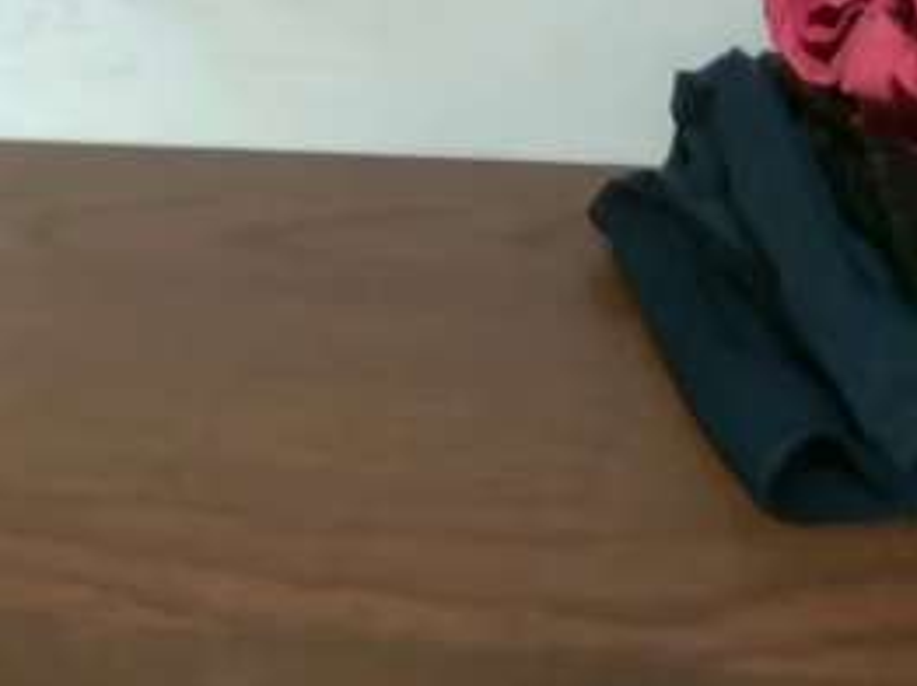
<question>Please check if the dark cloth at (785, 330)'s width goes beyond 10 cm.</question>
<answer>no</answer>
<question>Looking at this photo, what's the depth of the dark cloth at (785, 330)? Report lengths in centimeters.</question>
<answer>around 40.1 cm</answer>
